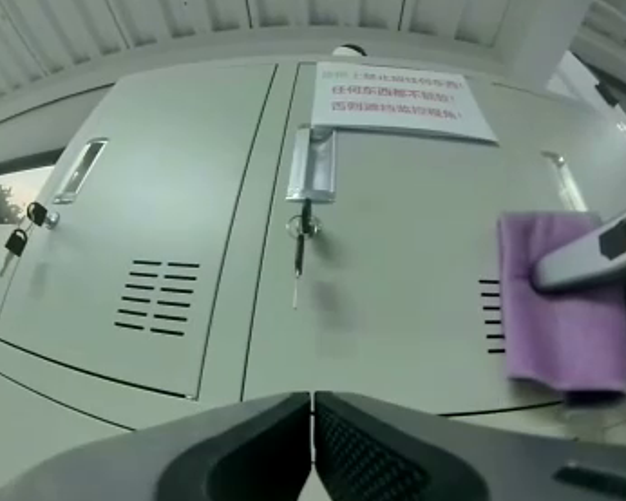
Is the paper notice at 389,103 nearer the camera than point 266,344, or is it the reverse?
Pretty sure it's point 266,344.
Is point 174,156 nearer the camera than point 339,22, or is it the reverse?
Pretty sure it's point 174,156.
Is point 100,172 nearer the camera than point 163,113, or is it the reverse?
Pretty sure it's point 100,172.
